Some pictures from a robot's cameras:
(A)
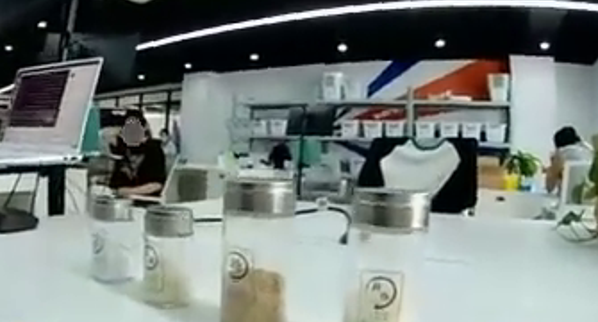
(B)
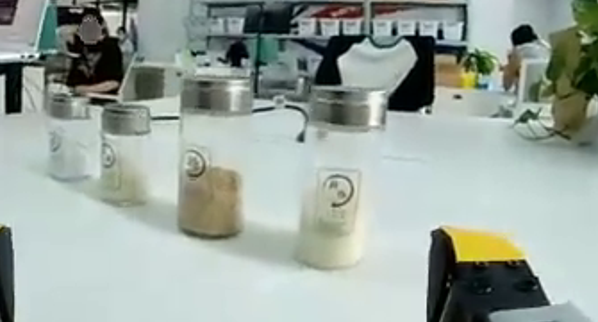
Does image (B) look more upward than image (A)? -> No
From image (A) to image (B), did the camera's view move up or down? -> Down
